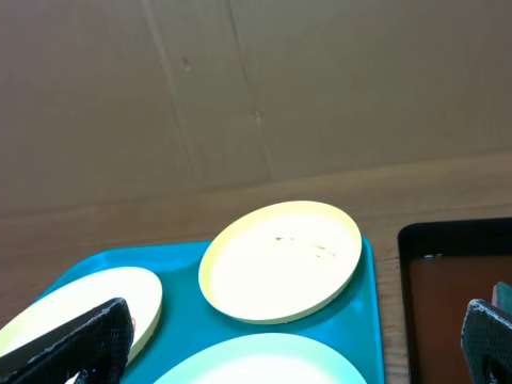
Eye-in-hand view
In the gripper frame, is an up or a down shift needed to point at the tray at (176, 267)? Down.
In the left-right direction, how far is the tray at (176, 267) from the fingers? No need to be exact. Left 0.16 meters.
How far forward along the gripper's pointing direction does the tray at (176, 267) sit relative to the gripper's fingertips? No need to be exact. Around 0.30 meters.
